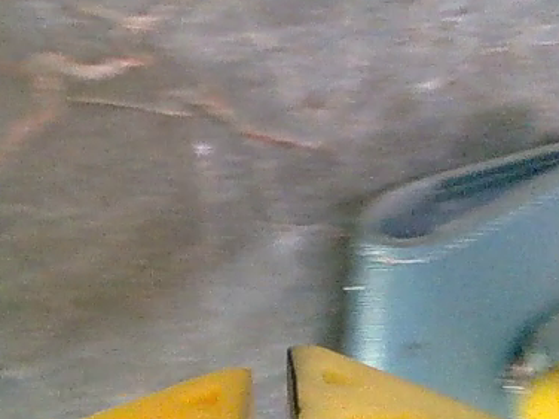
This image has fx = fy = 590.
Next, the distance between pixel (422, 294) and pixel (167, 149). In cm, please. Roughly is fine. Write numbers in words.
five centimetres

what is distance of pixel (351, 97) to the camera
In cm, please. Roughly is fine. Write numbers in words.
ten centimetres

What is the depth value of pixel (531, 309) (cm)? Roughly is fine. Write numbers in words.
fourteen centimetres

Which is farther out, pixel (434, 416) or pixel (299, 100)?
pixel (299, 100)

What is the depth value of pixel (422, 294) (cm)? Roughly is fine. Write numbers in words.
eleven centimetres

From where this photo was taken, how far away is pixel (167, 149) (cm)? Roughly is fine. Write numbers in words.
nine centimetres

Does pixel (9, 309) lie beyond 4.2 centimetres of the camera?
yes

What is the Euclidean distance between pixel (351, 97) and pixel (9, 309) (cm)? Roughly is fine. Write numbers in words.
seven centimetres

